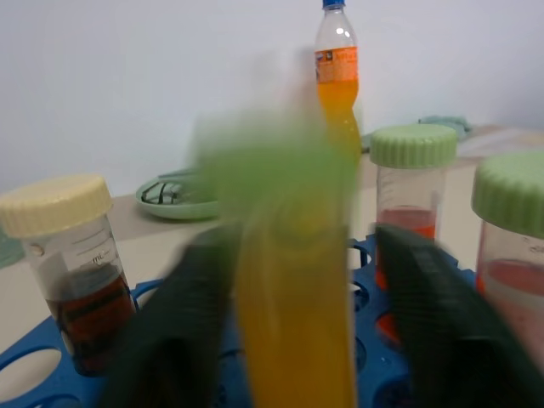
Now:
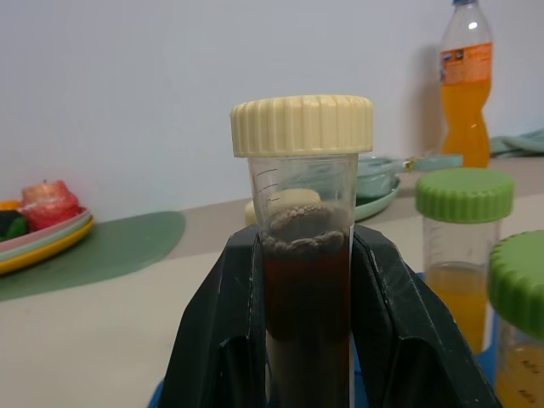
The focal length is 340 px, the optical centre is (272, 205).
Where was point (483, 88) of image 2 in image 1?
[351, 88]
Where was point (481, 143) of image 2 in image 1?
[353, 139]
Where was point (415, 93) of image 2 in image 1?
[296, 90]
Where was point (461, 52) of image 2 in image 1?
[331, 53]
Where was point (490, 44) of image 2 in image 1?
[354, 48]
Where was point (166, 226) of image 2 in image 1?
hidden
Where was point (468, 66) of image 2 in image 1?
[337, 67]
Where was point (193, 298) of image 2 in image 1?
on the gripper
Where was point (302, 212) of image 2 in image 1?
moved
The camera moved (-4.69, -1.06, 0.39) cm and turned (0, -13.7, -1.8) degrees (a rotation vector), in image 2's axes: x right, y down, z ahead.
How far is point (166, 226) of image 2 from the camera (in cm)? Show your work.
In image 1: hidden, so can't triangulate
Depth ≈ 49.8 cm
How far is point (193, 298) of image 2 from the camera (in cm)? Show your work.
In image 1: it moves with the camera, so can't triangulate
Depth ≈ 6.8 cm
